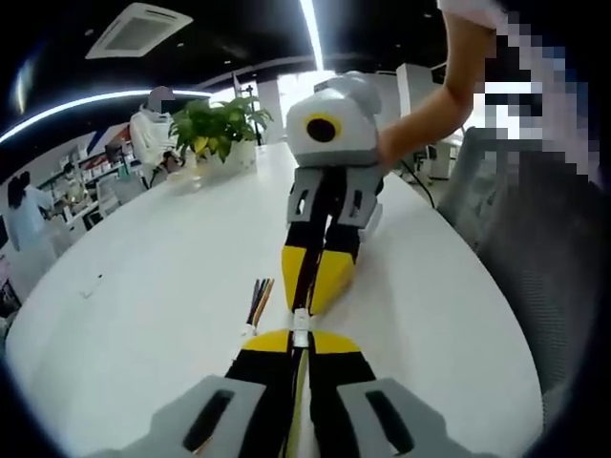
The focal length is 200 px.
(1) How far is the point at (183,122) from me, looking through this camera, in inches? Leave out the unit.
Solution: 20.1
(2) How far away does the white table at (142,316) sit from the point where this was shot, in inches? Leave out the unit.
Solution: 6.2
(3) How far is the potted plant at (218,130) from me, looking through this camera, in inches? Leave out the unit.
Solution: 21.3
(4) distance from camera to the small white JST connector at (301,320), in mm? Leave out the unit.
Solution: 128
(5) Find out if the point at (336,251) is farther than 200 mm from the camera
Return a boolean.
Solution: false
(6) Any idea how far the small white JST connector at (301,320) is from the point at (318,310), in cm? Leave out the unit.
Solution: 1.4
